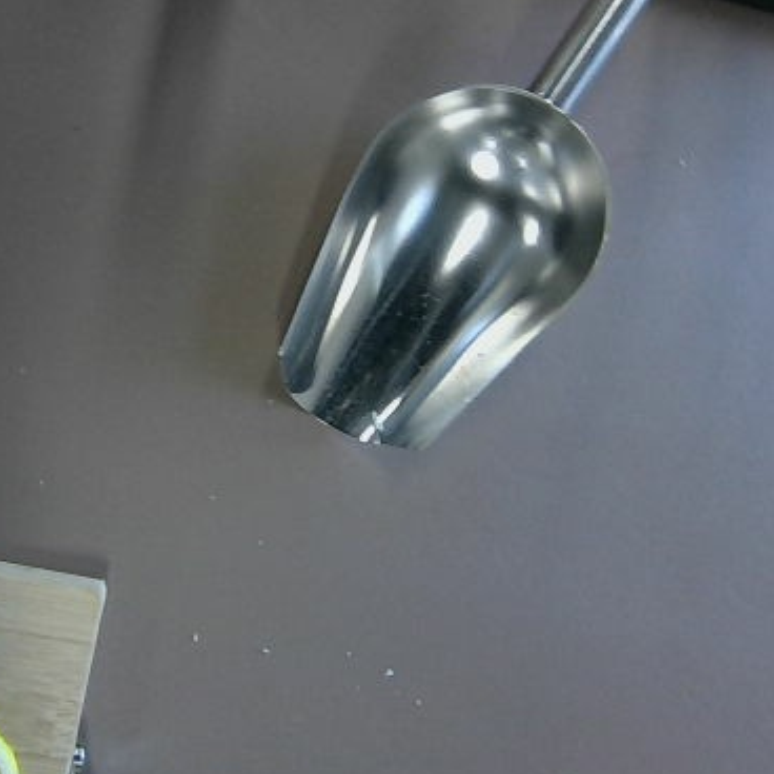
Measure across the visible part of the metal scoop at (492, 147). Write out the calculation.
Real span ≈ 8.2 cm
Edges: (415, 106), (606, 208)
Span in the image = √((606 − 415)² + (208 − 106)²) = 217 px
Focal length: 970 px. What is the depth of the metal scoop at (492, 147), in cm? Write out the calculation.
Distance = focal length × real span ÷ span in the image = 970 × 8.2 ÷ 217 = 36.7 cm
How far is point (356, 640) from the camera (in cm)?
39.5
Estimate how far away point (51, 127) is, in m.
0.38
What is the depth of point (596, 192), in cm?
36.2
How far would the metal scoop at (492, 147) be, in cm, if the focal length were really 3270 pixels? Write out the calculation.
Distance = focal length × real span ÷ span in the image = 3270 × 8.2 ÷ 217 = 123.6 cm
